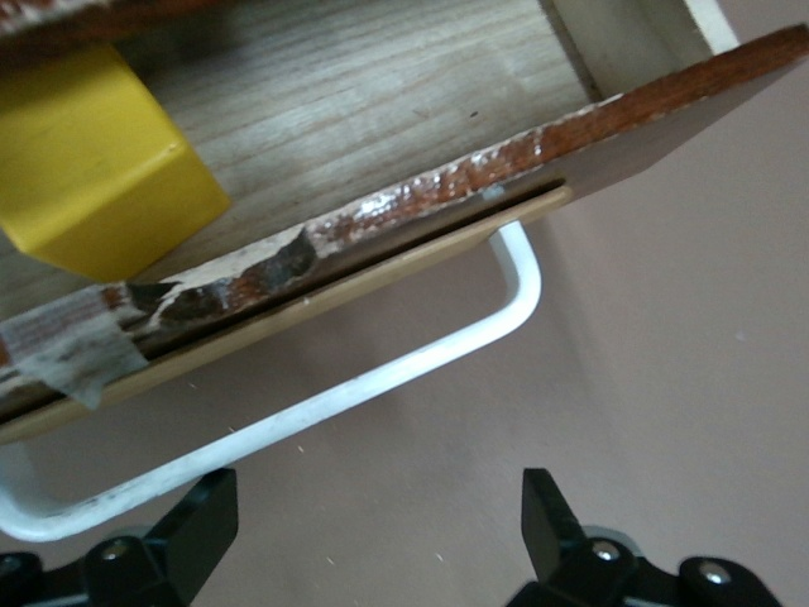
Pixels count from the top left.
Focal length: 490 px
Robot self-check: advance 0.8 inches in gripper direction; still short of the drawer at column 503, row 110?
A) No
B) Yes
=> B
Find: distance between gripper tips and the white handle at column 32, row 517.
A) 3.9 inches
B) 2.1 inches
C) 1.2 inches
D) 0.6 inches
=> A
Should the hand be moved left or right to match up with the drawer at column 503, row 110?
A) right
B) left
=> A
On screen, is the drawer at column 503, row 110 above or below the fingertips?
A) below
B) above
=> B
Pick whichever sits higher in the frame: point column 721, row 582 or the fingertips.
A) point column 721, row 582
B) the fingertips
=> B
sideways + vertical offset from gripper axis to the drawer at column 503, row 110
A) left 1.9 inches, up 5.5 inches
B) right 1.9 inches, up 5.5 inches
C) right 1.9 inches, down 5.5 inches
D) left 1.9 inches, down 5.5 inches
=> B
